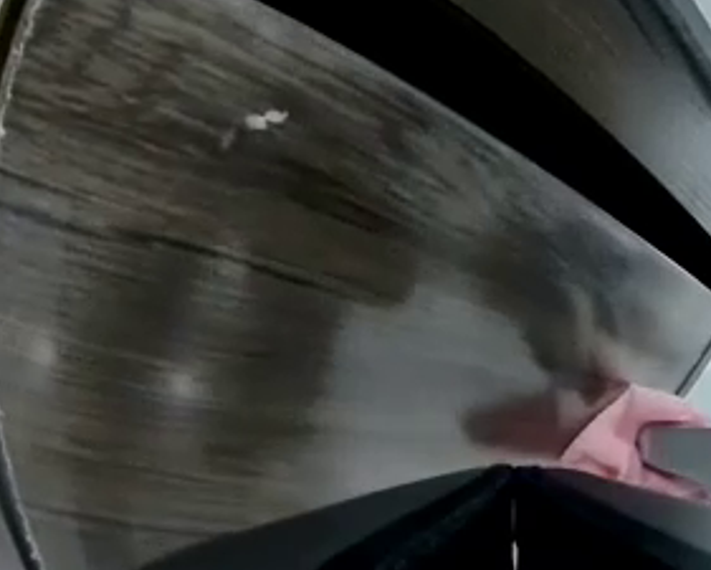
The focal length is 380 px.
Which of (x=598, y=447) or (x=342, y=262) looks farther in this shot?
(x=598, y=447)

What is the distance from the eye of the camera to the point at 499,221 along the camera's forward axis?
0.123 m

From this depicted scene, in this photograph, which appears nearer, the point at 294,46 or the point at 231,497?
the point at 294,46

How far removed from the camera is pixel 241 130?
0.101m

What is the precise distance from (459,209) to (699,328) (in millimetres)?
200

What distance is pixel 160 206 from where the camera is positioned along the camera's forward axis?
106 mm

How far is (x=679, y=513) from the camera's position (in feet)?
0.175

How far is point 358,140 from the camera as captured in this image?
0.106 m

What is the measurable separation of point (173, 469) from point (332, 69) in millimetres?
147

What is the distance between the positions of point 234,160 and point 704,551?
137 millimetres

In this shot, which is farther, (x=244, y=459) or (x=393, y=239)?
(x=244, y=459)

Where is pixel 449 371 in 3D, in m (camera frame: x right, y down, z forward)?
(0.036, 0.034, 0.147)

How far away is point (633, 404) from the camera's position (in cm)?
17.9

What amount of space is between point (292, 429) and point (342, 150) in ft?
0.327

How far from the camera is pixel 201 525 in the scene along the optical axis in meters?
0.158

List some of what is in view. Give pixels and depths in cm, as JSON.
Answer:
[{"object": "dark wood-grain cabinet doors", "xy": [272, 269], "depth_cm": 11.8}]

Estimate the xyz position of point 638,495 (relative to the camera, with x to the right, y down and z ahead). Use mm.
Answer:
(63, 52, 66)

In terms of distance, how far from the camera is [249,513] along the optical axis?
6.29 inches
